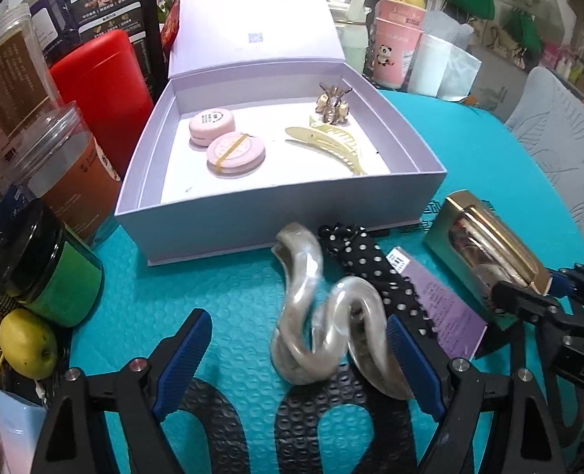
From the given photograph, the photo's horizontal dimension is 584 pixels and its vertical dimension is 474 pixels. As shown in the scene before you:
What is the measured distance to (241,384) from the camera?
12.8 cm

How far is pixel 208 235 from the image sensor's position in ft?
0.513

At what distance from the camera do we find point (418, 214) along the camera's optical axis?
18.8 cm

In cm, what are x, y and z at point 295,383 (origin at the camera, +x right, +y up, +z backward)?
(0.1, -7.8, -12.0)

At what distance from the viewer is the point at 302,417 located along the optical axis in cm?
11.7

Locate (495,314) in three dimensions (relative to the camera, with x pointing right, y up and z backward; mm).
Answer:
(146, -55, -133)

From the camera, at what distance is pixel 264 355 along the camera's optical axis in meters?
0.138

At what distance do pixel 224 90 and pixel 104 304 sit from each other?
0.271 meters

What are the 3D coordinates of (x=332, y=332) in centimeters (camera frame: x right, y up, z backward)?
(1.9, -4.6, -11.5)

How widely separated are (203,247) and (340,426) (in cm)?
14.3

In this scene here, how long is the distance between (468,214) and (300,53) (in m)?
0.266

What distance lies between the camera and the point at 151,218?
13.3cm

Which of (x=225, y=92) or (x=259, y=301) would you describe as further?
(x=225, y=92)

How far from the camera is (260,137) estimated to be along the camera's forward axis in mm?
251

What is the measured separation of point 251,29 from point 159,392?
36.9 cm

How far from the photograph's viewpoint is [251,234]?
0.165 meters

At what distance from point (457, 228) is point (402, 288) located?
0.069 metres

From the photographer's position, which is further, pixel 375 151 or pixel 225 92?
pixel 225 92

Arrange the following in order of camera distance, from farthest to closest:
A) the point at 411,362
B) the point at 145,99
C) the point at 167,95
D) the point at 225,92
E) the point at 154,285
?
the point at 225,92
the point at 167,95
the point at 145,99
the point at 154,285
the point at 411,362

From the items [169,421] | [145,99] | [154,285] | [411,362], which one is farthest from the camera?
[145,99]

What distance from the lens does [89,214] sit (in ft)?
0.519

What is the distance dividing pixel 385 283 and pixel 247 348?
0.291ft

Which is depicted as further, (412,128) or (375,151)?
(375,151)
